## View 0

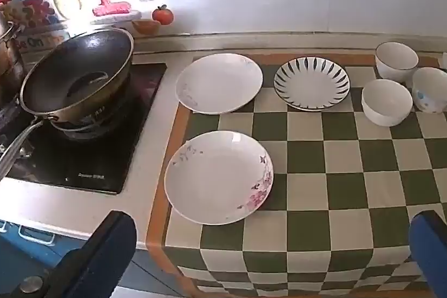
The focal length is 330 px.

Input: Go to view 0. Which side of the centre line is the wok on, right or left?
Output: left
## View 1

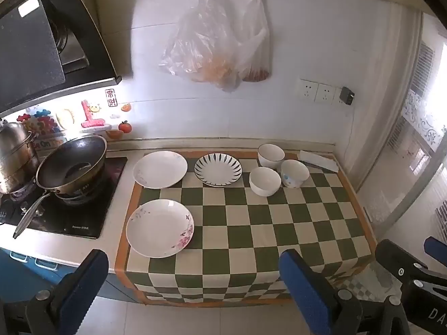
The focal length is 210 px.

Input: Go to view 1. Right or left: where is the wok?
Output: left
